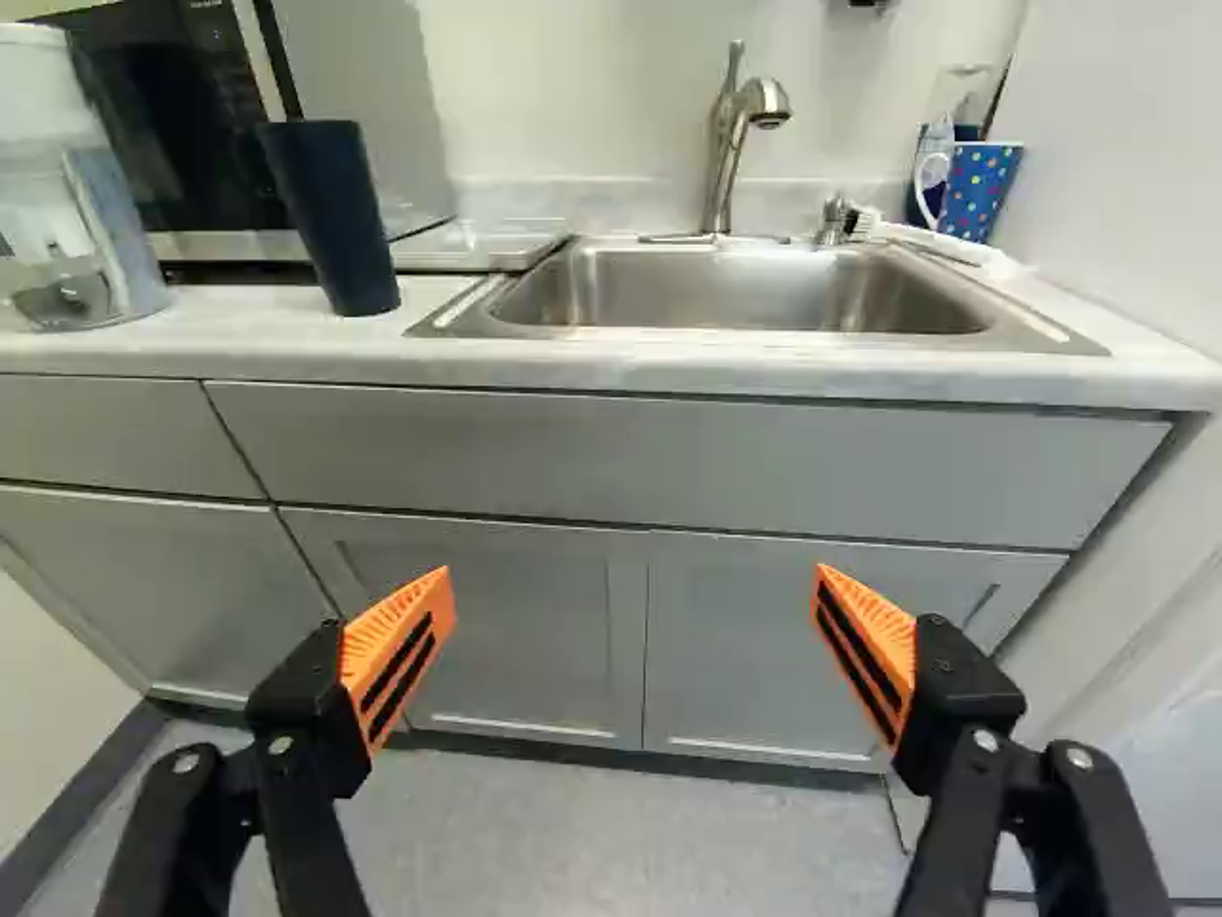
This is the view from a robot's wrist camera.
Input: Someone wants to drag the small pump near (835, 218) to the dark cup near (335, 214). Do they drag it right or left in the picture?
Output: left
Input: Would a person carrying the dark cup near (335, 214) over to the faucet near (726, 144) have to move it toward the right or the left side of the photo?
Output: right
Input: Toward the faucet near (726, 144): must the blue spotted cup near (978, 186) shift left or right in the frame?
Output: left
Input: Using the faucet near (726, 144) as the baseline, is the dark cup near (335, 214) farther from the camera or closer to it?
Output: closer
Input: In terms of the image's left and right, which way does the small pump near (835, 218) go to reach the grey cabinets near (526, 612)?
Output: left
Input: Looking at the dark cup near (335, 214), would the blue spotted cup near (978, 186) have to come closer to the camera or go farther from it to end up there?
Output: closer
